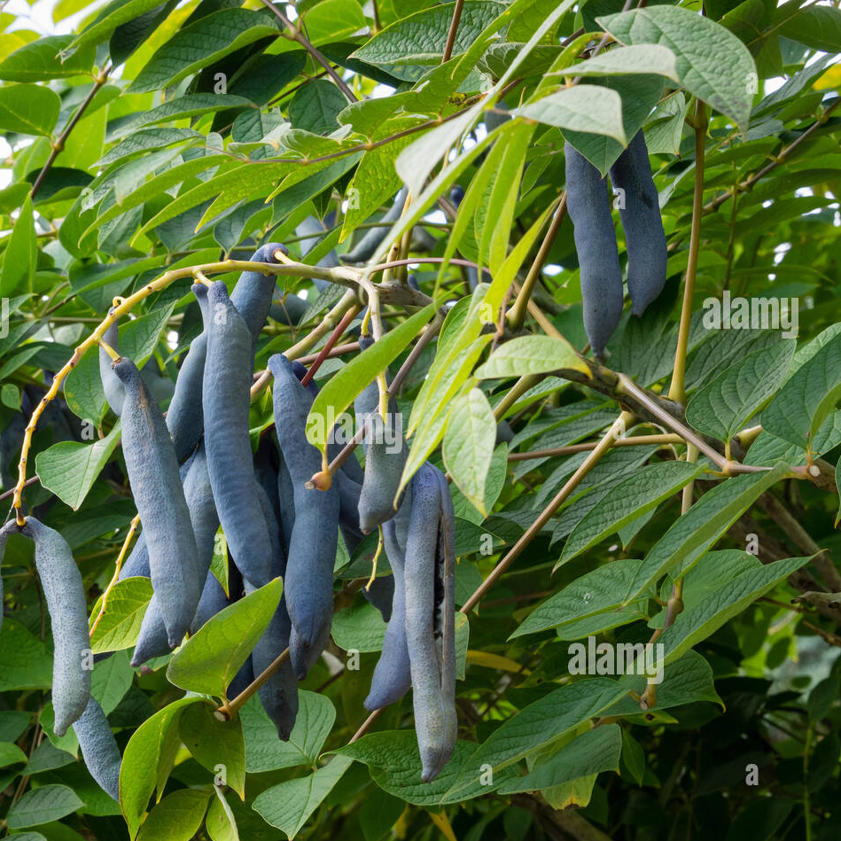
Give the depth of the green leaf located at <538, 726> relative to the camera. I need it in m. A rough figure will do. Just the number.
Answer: 0.54
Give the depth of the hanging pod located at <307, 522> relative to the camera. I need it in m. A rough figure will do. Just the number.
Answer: 0.47
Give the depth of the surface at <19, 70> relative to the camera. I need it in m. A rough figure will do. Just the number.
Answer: 0.73
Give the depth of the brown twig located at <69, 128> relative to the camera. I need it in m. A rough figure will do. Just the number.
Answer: 0.73
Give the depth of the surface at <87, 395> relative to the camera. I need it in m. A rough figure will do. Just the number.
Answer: 0.63
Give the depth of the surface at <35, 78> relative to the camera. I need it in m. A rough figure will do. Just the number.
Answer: 0.74
